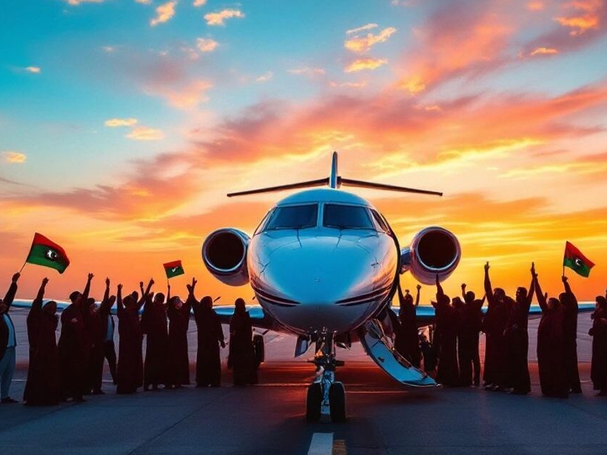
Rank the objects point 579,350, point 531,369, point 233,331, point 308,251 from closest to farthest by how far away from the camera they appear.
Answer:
point 308,251 < point 233,331 < point 531,369 < point 579,350

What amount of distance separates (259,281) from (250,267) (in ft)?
2.47

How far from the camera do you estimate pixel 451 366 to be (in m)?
12.7

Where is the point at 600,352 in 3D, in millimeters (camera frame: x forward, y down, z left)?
(11412, 2304, -5476)

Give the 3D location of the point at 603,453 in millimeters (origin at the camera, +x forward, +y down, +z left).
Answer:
(6664, 2435, -3230)

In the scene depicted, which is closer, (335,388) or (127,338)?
(335,388)

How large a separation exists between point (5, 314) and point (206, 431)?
4.78 metres

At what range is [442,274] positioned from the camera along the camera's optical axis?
45.5 ft

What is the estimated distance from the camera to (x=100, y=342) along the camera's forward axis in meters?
11.8

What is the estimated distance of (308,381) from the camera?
549 inches

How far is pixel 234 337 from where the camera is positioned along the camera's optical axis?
513 inches

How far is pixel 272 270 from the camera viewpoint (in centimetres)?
845

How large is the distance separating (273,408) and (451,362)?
4.41m

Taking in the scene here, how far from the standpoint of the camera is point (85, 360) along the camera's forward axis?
37.2 feet

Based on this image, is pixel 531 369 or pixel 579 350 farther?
pixel 579 350

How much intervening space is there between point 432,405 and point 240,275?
5527mm

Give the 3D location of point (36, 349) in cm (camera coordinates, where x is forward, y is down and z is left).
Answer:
(1037, 200, 436)

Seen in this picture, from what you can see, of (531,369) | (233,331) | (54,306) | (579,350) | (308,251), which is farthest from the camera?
(579,350)

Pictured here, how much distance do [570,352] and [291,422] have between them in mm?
5857

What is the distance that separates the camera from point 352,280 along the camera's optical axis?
8.02 m

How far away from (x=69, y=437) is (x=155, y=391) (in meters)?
4.74

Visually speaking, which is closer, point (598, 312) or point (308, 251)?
point (308, 251)

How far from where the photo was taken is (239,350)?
13050 millimetres
